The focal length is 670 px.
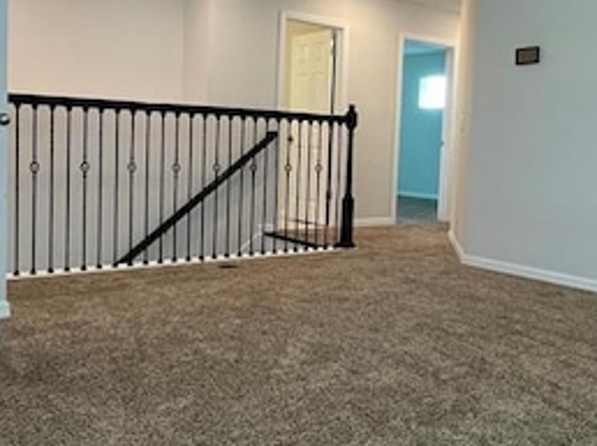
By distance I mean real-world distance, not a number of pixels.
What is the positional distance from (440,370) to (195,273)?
6.65 feet

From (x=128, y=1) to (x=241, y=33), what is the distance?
111 cm

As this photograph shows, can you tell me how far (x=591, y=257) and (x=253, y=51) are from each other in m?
3.42

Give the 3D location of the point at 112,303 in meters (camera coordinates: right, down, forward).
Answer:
(-0.92, 0.40, 3.40)

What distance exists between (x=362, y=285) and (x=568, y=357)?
4.71 feet

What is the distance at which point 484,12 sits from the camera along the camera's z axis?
15.2ft

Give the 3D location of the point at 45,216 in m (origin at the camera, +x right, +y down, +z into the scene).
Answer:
(-2.21, -0.07, 5.96)

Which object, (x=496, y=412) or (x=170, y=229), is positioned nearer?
(x=496, y=412)

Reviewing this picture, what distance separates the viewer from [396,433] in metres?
2.01

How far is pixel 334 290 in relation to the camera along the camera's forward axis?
386cm

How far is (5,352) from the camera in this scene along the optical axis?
2.64m

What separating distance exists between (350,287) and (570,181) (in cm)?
155

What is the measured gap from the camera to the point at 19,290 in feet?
11.9

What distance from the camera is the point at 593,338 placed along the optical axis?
304 centimetres

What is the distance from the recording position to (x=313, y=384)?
2.38 meters

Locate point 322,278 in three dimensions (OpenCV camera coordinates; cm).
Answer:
(15, 33, 417)

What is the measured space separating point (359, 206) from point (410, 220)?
0.81 metres

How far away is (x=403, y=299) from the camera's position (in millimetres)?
3686

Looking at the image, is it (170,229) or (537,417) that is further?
(170,229)

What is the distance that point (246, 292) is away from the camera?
12.3 feet
